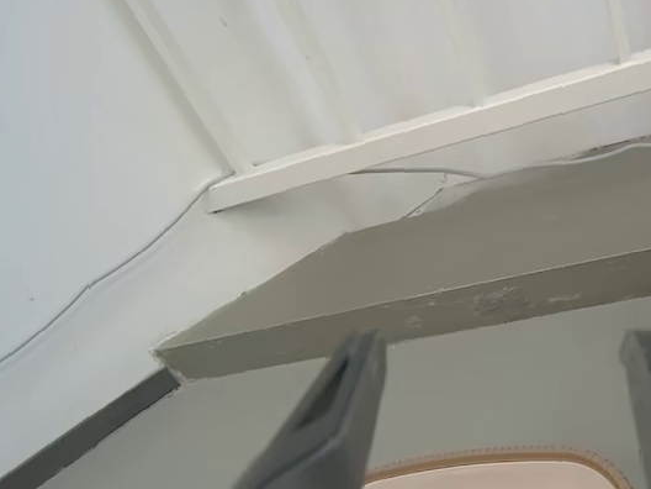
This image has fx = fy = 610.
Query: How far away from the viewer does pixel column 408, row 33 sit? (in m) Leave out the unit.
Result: 0.952
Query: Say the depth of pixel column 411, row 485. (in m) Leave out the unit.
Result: 0.491
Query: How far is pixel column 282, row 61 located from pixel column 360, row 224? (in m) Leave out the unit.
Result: 0.286
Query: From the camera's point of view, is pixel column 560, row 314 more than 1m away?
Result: No
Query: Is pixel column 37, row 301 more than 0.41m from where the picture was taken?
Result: Yes
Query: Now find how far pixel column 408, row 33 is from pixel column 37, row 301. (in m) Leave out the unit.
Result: 0.652
